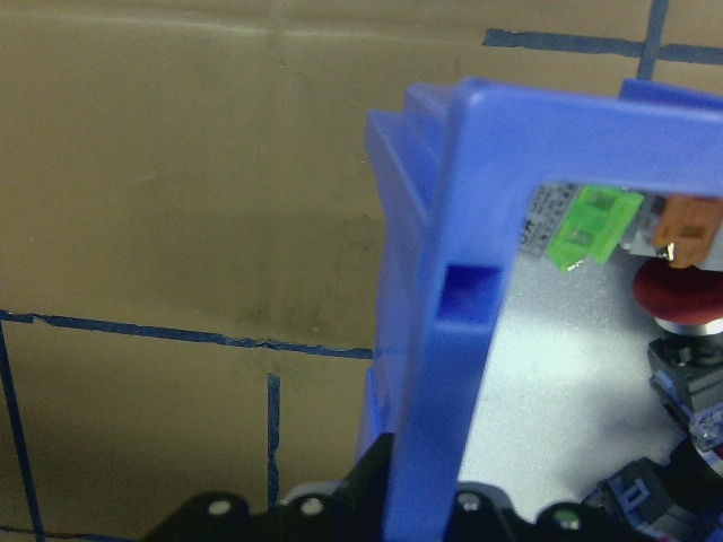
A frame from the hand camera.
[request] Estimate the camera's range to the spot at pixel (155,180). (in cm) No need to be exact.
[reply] 38 centimetres
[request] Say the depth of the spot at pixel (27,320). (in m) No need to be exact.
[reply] 0.43 metres
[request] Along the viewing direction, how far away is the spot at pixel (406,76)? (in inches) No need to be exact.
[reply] 13 inches
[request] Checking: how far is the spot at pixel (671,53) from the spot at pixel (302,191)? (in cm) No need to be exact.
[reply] 25 centimetres
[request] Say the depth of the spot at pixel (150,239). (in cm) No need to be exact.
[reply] 40 centimetres
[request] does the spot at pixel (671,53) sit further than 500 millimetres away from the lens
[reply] Nope
